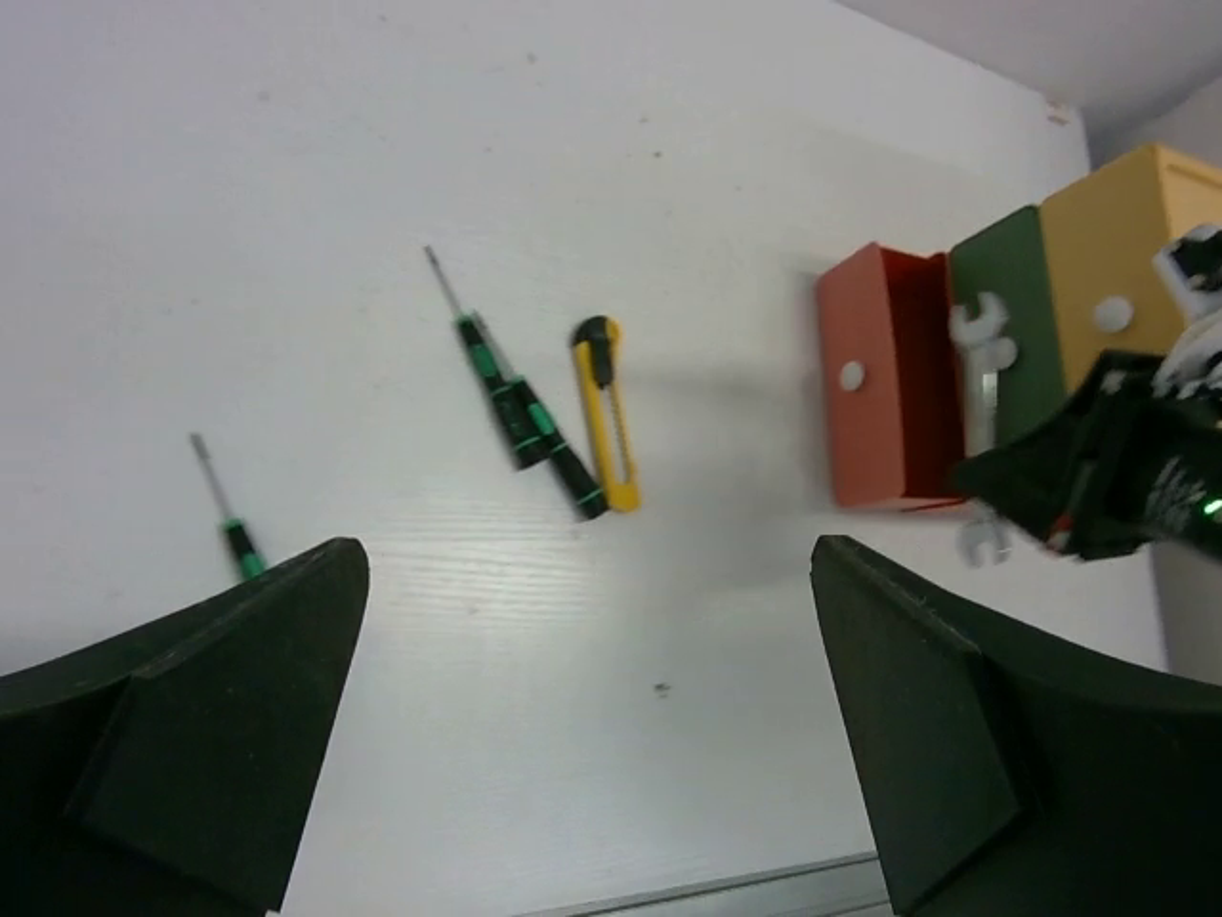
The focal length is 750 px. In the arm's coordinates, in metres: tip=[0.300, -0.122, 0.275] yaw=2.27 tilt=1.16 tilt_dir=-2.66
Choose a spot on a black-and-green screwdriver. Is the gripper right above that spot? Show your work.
Black-and-green screwdriver: pixel (243, 553)
Spot straight below the gripper: (375, 607)
Error right in the image ~ -0.066 m
Error up in the image ~ 0.026 m
Image right, in the arm's axes = (cos(yaw), sin(yaw)) = (cos(2.27), sin(2.27)) = (-0.644, 0.765)
Image up, in the arm's axes = (-sin(yaw), cos(yaw)) = (-0.765, -0.644)
Move = error right * image right + error up * image up = -0.066 * (-0.644, 0.765) + 0.026 * (-0.765, -0.644) = (0.023, -0.067) m
Goal = tip + move = (0.300, -0.122) + (0.023, -0.067) = (0.323, -0.189) m
Length of the move = sqrt(0.023**2 + (-0.067)**2) = 0.071 m
Lined up (within 0.02 m)? 0.071 >= 0.02, so no
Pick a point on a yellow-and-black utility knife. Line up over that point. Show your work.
Yellow-and-black utility knife: pixel (596, 339)
Spot straight below the gripper: (375, 607)
Error right in the image ~ 0.122 m
Error up in the image ~ 0.169 m
Image right, in the arm's axes = (cos(yaw), sin(yaw)) = (cos(2.27), sin(2.27)) = (-0.644, 0.765)
Image up, in the arm's axes = (-sin(yaw), cos(yaw)) = (-0.765, -0.644)
Move = error right * image right + error up * image up = 0.122 * (-0.644, 0.765) + 0.169 * (-0.765, -0.644) = (-0.208, -0.016) m
Goal = tip + move = (0.300, -0.122) + (-0.208, -0.016) = (0.092, -0.138) m
Length of the move = sqrt((-0.208)**2 + (-0.016)**2) = 0.209 m
Lined up to begin with (within 0.02 m)? 0.209 >= 0.02, so no
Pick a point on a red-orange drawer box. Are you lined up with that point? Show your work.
Red-orange drawer box: pixel (888, 358)
Spot straight below the gripper: (375, 607)
Error right in the image ~ 0.318 m
Error up in the image ~ 0.170 m
Image right, in the arm's axes = (cos(yaw), sin(yaw)) = (cos(2.27), sin(2.27)) = (-0.644, 0.765)
Image up, in the arm's axes = (-sin(yaw), cos(yaw)) = (-0.765, -0.644)
Move = error right * image right + error up * image up = 0.318 * (-0.644, 0.765) + 0.170 * (-0.765, -0.644) = (-0.335, 0.134) m
Goal = tip + move = (0.300, -0.122) + (-0.335, 0.134) = (-0.035, 0.012) m
Length of the move = sqrt((-0.335)**2 + 0.134**2) = 0.361 m
Lined up (within 0.02 m)? 0.361 >= 0.02, so no
